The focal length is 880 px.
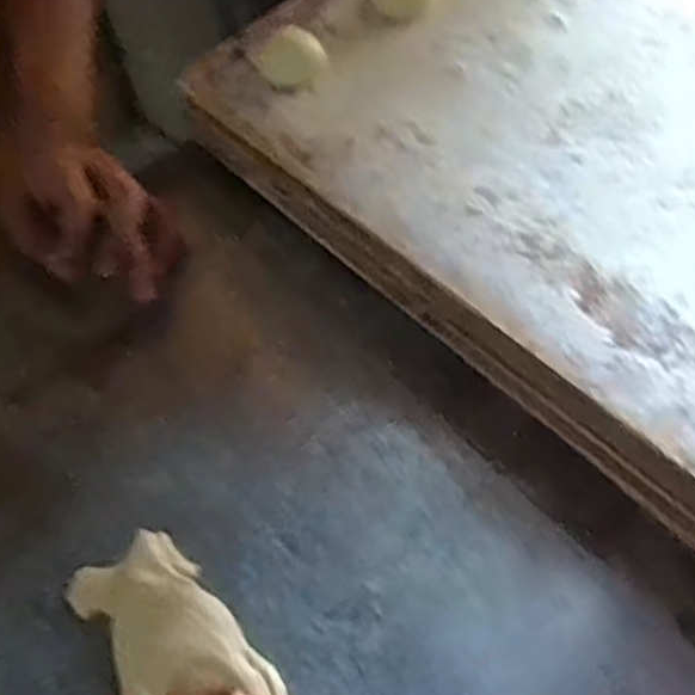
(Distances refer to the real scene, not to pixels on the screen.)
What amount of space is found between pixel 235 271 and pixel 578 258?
0.23 metres

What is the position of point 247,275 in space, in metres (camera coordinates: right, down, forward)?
(-0.069, -0.050, 0.602)

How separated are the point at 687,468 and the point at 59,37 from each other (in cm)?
58.3

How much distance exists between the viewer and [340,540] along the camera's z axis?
0.50m

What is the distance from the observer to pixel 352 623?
47.7 centimetres

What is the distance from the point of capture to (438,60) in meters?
0.62

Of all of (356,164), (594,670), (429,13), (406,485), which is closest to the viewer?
(594,670)

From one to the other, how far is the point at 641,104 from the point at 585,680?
36.5cm

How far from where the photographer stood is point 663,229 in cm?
53.1

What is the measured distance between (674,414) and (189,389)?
0.29m

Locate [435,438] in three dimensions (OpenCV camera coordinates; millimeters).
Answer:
(52, 55, 526)

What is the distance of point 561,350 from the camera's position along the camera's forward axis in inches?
19.39

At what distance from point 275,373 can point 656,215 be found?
25.4 cm

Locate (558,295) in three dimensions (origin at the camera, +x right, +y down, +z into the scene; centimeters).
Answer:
(12.2, -3.0, 51.2)

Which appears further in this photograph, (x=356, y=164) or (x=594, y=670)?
(x=356, y=164)

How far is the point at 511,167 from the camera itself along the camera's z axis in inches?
22.31

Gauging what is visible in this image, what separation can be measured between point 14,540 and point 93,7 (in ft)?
1.48

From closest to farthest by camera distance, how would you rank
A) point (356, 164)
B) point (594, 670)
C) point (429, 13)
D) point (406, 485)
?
point (594, 670) → point (406, 485) → point (356, 164) → point (429, 13)

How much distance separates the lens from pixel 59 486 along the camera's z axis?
535 millimetres

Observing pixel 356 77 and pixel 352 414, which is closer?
pixel 352 414

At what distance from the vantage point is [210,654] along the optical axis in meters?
0.46

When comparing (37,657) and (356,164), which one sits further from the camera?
(356,164)

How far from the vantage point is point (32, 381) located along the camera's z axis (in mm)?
578
